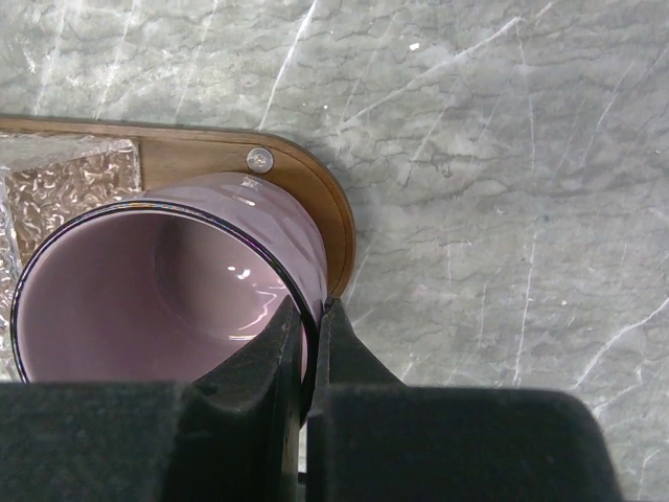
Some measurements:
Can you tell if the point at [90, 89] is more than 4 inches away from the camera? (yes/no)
yes
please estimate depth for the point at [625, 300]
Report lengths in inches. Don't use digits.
nine inches
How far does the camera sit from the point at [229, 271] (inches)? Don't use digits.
eight inches
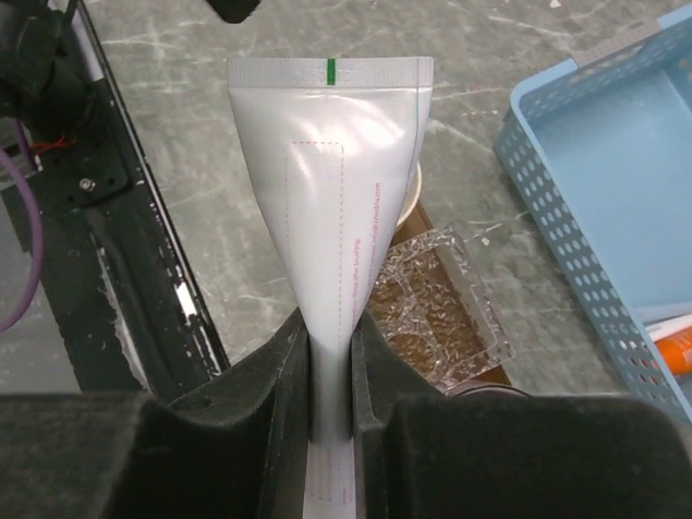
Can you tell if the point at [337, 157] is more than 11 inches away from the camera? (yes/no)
no
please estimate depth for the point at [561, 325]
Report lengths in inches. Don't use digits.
seventeen inches
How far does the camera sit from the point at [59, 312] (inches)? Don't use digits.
seventeen inches
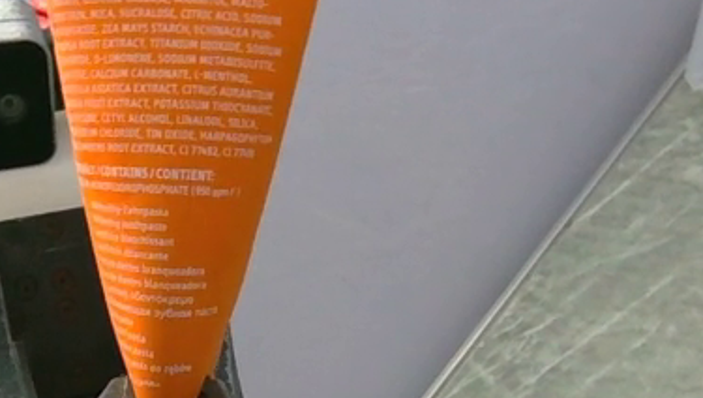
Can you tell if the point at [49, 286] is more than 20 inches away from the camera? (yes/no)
no
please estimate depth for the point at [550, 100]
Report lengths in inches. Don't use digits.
thirty-two inches
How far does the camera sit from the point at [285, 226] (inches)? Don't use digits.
twenty-nine inches
